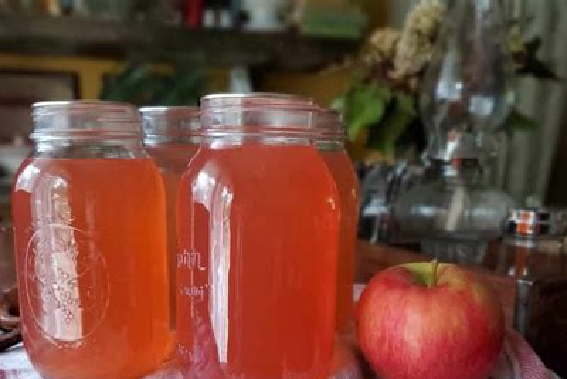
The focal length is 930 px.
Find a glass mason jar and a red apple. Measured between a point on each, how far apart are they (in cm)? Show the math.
Glass mason jar: at (257, 253), depth ~ 48.8 cm
Red apple: at (430, 330), depth ~ 50.4 cm
Gap in the image plane ~ 10.3 cm
Depth gap = 50.4 - 48.8 = 1.6 cm
Distance = sqrt(gap in the image plane**2 + depth gap**2) = sqrt(10.3**2 + 1.6**2) = 10.4 cm
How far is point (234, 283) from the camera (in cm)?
49.2
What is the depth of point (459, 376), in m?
0.510
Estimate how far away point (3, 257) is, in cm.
64.8
